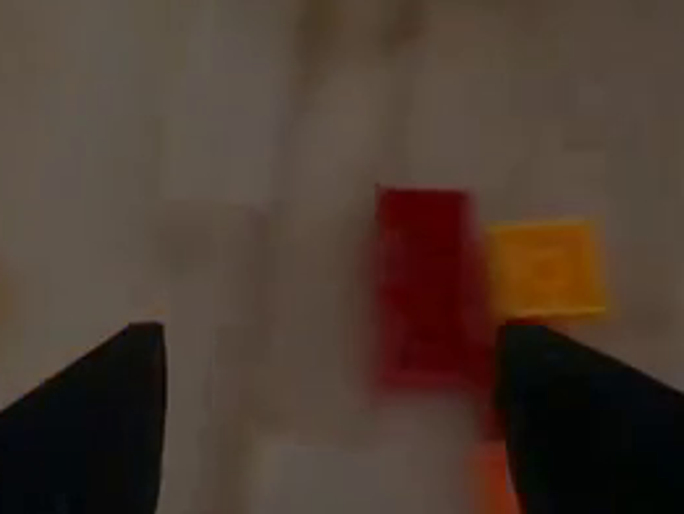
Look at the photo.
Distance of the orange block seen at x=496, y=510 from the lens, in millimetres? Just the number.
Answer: 253
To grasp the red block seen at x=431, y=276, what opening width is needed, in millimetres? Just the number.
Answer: 35
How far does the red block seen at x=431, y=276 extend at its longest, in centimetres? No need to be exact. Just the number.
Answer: 6
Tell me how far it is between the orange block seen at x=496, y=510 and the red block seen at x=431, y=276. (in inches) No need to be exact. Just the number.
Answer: 3
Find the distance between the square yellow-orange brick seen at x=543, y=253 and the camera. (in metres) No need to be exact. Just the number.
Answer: 0.27
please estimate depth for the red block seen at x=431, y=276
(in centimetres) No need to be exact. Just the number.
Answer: 27
